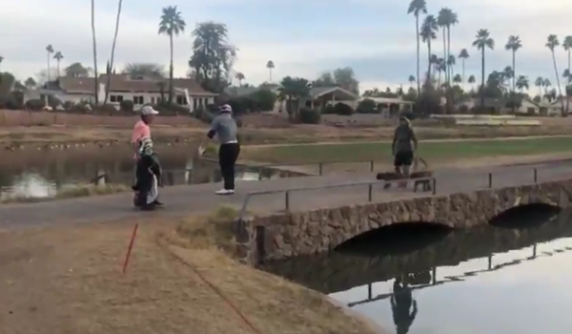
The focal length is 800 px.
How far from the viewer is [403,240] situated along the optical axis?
18.0 meters

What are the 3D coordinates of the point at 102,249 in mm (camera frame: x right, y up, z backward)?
(-2167, -974, -9453)

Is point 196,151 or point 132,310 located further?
point 196,151

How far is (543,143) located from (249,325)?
44887mm

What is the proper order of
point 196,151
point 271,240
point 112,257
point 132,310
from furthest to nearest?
1. point 196,151
2. point 271,240
3. point 112,257
4. point 132,310

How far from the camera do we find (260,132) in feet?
192

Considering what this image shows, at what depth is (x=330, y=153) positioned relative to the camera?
134 ft

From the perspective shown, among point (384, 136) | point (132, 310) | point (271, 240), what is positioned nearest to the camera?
point (132, 310)

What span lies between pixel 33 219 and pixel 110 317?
17.3 ft

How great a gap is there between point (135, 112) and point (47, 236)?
63119mm

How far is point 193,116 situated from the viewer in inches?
2820

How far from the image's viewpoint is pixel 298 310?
27.9 ft

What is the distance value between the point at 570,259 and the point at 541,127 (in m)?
59.5

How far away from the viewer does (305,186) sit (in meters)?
18.4

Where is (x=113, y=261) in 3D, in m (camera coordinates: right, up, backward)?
(-1.92, -1.06, -8.95)

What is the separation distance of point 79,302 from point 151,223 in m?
4.14

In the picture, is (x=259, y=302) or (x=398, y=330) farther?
(x=398, y=330)

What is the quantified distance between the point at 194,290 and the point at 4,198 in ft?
32.4

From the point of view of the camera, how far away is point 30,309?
746 centimetres

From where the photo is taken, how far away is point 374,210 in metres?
15.6

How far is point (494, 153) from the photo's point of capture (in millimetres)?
39812

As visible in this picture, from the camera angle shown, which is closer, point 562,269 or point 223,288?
point 223,288

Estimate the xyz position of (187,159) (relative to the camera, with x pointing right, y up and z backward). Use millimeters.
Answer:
(-5014, 363, -40688)
